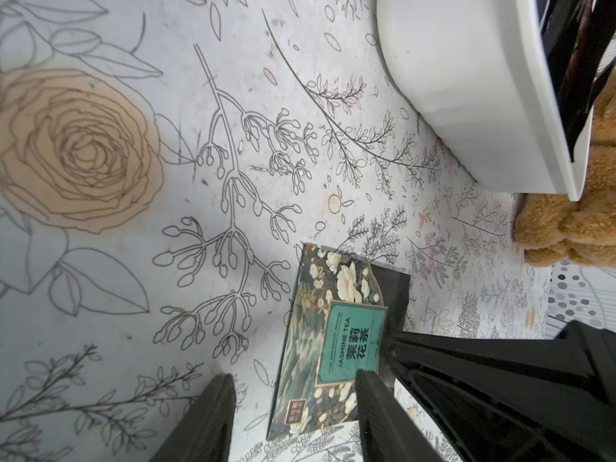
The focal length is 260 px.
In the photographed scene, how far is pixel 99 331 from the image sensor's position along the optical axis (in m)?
0.071

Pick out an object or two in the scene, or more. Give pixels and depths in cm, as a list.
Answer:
- single loose tea bag (334, 321): 13.5 cm

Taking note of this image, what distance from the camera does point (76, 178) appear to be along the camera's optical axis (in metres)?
0.066

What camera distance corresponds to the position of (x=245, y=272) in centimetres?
10.0

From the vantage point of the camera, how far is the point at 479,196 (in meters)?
0.273

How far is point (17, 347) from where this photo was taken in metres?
0.060

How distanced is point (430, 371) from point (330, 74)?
0.151 m

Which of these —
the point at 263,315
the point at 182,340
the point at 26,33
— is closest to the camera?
the point at 26,33

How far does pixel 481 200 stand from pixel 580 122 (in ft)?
0.387

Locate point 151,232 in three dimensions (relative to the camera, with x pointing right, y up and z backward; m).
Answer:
(-0.048, 0.000, -0.079)

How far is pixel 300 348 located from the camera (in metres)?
0.120

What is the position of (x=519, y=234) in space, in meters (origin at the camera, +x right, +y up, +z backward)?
(0.263, -0.004, -0.352)

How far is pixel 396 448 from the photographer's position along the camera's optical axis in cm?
6.1

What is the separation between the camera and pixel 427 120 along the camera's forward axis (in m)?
0.178

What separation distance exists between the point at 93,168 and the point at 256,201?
0.168 feet

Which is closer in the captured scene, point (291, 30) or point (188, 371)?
point (188, 371)

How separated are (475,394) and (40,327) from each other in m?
0.172

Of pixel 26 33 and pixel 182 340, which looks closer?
pixel 26 33
